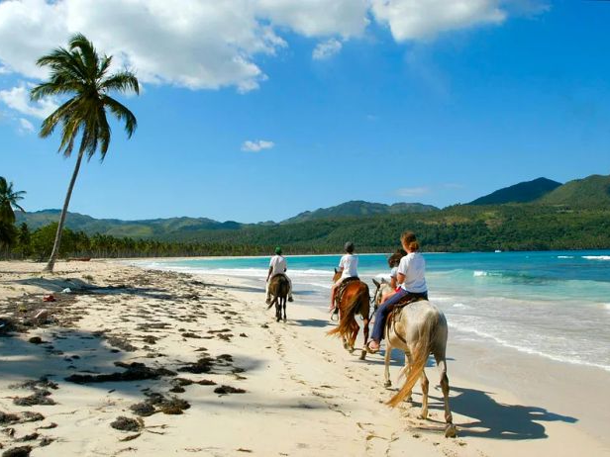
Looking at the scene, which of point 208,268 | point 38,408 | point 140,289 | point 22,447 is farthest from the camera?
point 208,268

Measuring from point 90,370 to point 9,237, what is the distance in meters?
73.7

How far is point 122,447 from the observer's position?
3.82 metres

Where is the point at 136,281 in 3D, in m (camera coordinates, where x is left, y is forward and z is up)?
(9.58, 23.80, -3.01)

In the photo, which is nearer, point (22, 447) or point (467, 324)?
point (22, 447)

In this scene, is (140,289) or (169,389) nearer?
(169,389)

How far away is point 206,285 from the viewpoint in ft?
89.9

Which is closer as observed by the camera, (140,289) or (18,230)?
(140,289)

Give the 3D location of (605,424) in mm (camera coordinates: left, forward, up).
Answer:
(-3999, 5754, -2621)

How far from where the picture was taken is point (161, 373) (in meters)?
6.13

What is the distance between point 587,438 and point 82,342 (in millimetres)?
7717

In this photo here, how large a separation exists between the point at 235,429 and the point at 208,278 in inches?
1312

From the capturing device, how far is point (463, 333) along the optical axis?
481 inches

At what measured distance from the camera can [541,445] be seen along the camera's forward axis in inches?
199

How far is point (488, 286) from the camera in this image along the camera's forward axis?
2951cm

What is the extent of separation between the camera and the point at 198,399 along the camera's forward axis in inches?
209

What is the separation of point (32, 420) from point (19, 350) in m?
2.76

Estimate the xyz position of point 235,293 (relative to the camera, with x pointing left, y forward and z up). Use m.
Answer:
(3.91, 23.56, -3.63)

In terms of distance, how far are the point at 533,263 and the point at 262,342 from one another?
2954 inches

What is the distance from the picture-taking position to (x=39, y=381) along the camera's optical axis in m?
5.24

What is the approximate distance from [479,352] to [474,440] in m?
5.24

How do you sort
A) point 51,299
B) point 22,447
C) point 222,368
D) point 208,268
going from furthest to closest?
point 208,268 → point 51,299 → point 222,368 → point 22,447

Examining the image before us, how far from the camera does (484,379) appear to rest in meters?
7.88
